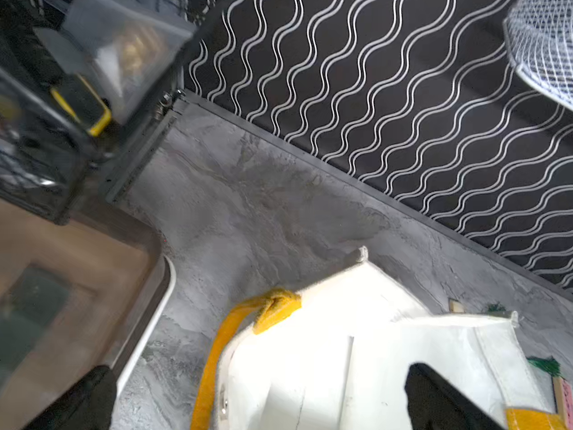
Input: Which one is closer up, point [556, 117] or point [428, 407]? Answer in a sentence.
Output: It looks like point [428, 407] is nearer.
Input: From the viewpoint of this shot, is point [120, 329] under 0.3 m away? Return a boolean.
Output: True
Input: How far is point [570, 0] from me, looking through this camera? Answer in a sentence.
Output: The camera is 0.246 m from point [570, 0].
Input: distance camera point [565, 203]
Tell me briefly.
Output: Close to 0.501 m.
